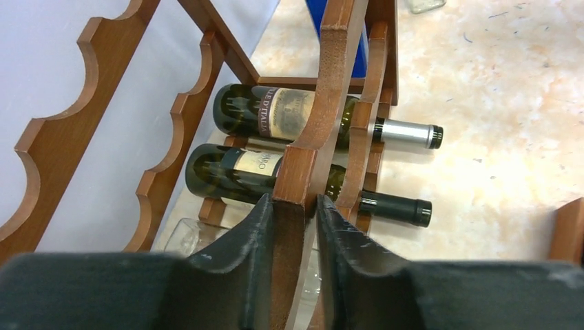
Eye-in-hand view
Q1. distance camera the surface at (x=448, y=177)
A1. 14.1 in

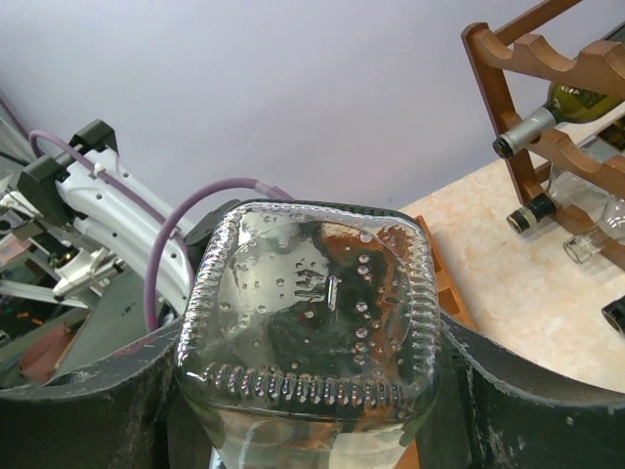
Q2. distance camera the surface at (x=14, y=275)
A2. 111.4 in

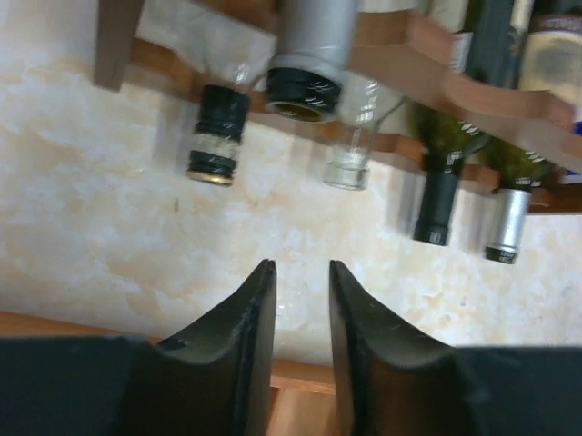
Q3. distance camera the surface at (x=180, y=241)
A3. 10.2 in

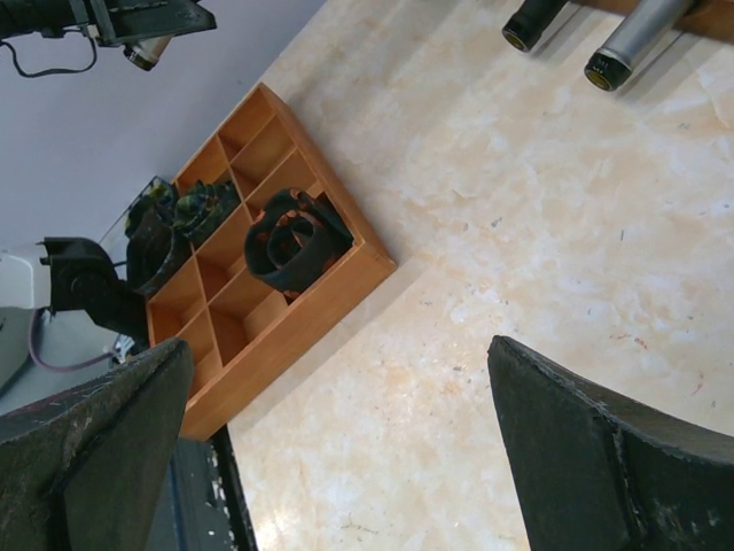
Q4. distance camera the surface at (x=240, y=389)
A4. 17.7 in

